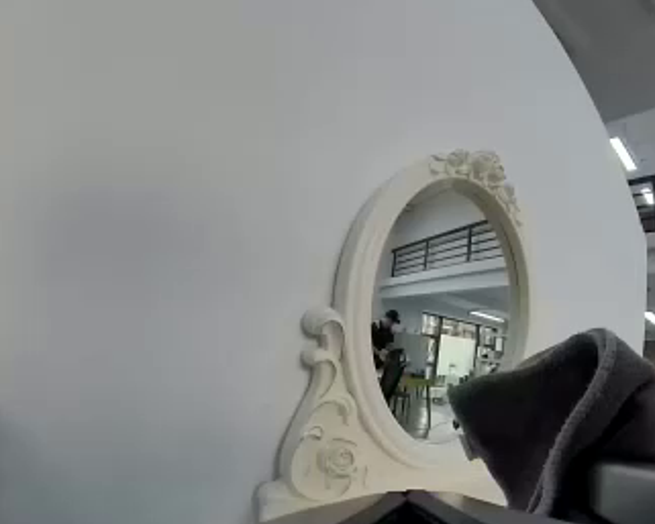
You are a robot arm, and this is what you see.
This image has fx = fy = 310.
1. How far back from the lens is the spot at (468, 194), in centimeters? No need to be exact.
Around 67 cm.
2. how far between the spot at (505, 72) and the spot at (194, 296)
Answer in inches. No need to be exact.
Around 40 in.
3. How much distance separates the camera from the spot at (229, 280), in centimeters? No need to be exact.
Around 47 cm.
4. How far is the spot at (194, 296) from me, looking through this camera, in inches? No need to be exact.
Around 17 in.
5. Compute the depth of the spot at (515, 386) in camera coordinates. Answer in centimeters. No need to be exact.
Around 11 cm.
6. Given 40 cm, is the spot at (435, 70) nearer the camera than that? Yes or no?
No.
